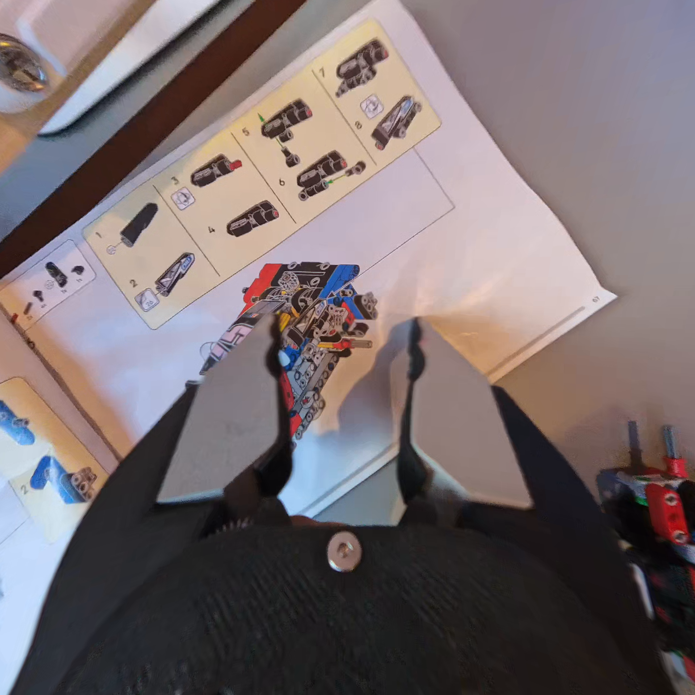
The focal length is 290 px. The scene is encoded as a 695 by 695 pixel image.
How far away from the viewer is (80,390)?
5.82 inches

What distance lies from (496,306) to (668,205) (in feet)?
0.352

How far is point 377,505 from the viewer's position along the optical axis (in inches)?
6.04

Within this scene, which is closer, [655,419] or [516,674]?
[516,674]

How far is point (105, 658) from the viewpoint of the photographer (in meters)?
0.039

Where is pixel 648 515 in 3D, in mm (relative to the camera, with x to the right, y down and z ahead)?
(142, 79, 138)

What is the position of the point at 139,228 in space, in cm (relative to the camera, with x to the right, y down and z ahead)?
(-10.6, -6.1, 14.9)

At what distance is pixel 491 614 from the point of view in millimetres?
43

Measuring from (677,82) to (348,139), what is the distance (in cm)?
17.8

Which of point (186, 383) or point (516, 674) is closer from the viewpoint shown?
point (516, 674)

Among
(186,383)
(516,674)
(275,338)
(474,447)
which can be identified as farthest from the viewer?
(186,383)

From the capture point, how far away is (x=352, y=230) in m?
0.152

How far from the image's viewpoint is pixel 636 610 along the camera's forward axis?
47 millimetres

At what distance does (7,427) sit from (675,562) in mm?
290

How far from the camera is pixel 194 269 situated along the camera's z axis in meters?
0.150

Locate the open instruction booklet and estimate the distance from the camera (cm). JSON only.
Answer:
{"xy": [470, 240], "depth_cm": 15.3}

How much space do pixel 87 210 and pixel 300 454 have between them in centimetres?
17.1

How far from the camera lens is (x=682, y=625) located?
0.121 metres
